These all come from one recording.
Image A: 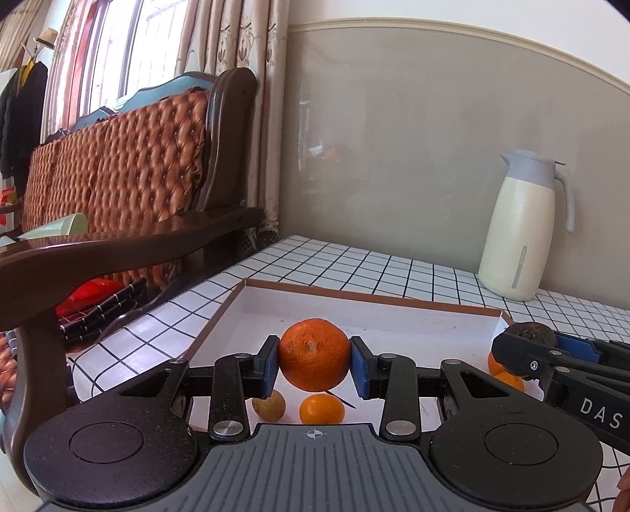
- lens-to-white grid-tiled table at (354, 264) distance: 55.5 cm
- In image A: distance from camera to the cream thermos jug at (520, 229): 41.6 cm
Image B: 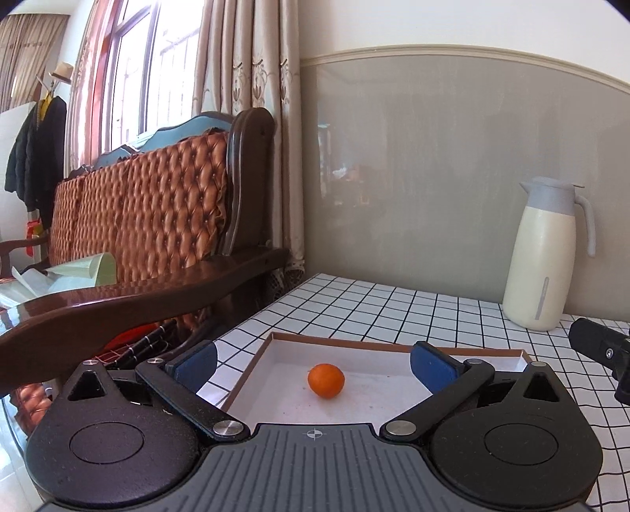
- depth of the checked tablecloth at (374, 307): 53.8 cm
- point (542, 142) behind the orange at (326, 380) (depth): 13.8 cm
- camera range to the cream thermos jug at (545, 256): 38.7 cm
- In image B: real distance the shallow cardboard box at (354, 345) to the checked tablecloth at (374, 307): 20.9 cm
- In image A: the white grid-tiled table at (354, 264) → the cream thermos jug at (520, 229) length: 31.8 cm
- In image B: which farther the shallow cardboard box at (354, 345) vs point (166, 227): Point (166, 227)
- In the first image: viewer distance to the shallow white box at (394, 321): 33.8 cm
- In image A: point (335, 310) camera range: 34.2 cm
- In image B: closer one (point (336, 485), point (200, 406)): Point (336, 485)
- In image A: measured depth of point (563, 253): 49.1 cm
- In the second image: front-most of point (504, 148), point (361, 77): Point (504, 148)
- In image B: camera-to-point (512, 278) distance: 45.8 cm
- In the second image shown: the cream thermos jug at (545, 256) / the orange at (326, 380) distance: 41.6 cm
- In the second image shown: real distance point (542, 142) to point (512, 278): 30.5 cm
